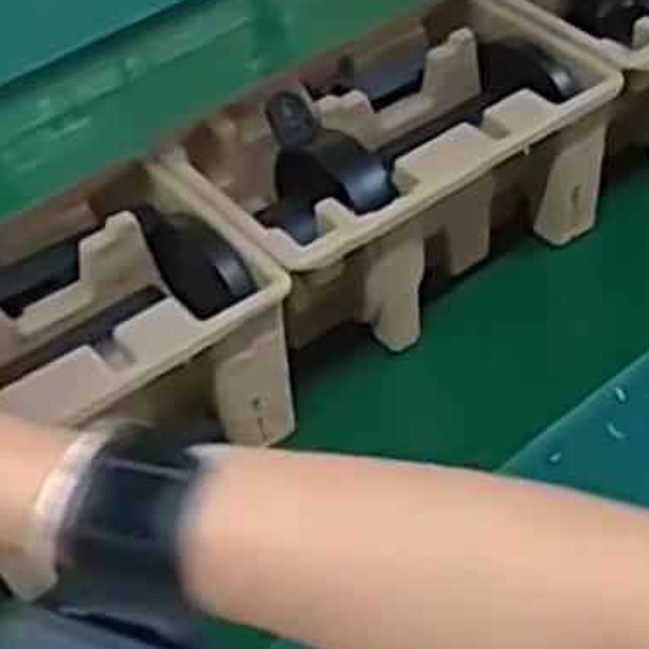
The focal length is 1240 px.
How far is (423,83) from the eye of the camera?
723 mm

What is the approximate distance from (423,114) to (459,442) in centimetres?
19.8

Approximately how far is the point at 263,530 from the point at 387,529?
0.116ft

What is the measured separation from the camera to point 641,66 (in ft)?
2.19

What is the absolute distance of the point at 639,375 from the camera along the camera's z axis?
0.63 metres

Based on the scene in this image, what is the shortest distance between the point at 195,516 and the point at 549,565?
10.1 cm

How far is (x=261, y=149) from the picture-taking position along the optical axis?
679mm

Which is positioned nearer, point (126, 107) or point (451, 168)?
point (451, 168)

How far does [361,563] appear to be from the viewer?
0.34 meters

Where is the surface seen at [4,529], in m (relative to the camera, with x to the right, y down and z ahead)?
(-0.090, 0.058, 0.368)

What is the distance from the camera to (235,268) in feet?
1.97

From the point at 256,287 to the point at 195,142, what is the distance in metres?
0.13

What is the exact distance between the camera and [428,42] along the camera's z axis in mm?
737

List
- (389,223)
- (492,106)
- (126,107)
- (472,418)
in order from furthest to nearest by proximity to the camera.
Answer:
1. (126,107)
2. (472,418)
3. (492,106)
4. (389,223)

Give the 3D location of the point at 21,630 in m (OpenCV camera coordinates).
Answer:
(-0.083, 0.085, 0.358)

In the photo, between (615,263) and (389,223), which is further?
(615,263)

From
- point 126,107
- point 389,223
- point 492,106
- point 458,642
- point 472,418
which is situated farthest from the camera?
point 126,107

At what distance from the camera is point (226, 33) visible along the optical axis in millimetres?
2111

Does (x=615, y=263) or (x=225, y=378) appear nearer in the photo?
(x=225, y=378)

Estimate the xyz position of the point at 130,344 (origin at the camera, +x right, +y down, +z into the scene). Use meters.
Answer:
(-0.086, 0.009, 0.569)

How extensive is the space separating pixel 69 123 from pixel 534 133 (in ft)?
5.12

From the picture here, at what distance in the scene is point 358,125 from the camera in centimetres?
69.0

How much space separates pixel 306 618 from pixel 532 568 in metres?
0.07
